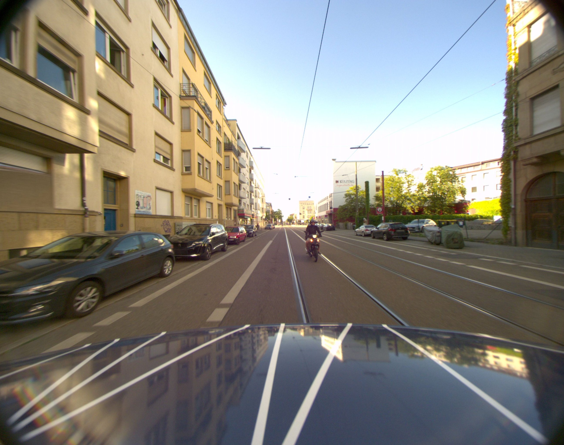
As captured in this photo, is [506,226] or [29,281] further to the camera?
[506,226]

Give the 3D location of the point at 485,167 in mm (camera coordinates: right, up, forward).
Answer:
(50629, 14378, 49642)

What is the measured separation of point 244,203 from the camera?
38.0 metres

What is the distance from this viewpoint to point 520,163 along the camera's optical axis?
996cm

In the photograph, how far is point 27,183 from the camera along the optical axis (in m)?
6.22

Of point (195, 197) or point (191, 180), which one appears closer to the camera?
point (191, 180)

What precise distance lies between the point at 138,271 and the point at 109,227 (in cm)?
625

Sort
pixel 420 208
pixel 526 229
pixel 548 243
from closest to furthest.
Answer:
1. pixel 548 243
2. pixel 526 229
3. pixel 420 208

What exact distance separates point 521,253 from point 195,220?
19.9 m

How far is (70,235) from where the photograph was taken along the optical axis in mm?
6857

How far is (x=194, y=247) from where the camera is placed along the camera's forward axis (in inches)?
325

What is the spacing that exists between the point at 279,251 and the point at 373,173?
4749 cm

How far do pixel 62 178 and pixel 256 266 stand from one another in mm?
7251

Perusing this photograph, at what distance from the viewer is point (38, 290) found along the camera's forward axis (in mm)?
3018

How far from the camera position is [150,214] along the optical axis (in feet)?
36.2

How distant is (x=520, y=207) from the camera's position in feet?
34.7

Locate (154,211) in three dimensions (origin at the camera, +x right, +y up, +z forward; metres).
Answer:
(-7.38, 0.74, 11.37)

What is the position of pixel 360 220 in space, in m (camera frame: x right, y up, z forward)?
(12.80, 0.67, 32.61)

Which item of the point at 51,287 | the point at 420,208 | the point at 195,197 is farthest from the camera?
the point at 420,208

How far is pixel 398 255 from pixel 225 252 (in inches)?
364

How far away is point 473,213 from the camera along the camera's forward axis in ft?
130

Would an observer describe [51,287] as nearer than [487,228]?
Yes

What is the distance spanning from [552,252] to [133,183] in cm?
2030
